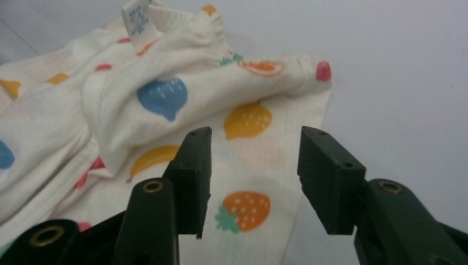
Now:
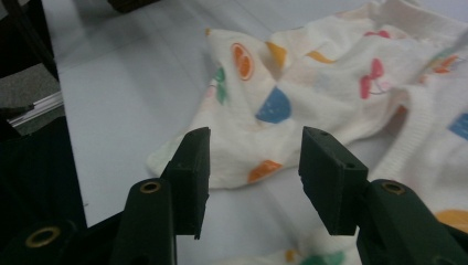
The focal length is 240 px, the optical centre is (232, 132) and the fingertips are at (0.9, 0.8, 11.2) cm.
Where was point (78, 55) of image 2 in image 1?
out of view
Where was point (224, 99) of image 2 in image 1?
out of view
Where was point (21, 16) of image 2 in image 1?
out of view
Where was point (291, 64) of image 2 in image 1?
[21, 98]
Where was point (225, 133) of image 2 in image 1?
out of view
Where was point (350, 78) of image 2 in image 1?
[64, 93]
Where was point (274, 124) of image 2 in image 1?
[6, 169]
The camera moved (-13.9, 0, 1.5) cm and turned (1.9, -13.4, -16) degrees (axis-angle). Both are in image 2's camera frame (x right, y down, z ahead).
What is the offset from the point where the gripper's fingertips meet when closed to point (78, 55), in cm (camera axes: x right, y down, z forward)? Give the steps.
In image 1: out of view, so can't triangulate
Estimated depth ~ 24.2 cm
Right of the camera ~ -15.7 cm
Down from the camera ~ -7.9 cm
From the fingertips = (right, down, depth) - fingertips = (-15.7, -7.9, 24.2) - (0.9, 0.8, 11.2) = (-16.6, -8.7, 13.0) cm
Would closing now pinch that exact spot? no
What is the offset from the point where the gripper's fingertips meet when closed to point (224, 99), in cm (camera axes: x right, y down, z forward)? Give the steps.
In image 1: out of view, so can't triangulate
Estimated depth ~ 17.3 cm
Right of the camera = (x - centre x) * depth / focal length = (224 - 232) * 17.3 / 240 = -0.6 cm
Down from the camera = (y - centre y) * depth / focal length = (99 - 132) * 17.3 / 240 = -2.4 cm
From the fingertips = (right, down, depth) - fingertips = (-0.6, -2.4, 17.3) - (0.9, 0.8, 11.2) = (-1.5, -3.2, 6.1) cm
Would closing now pinch that exact spot? no
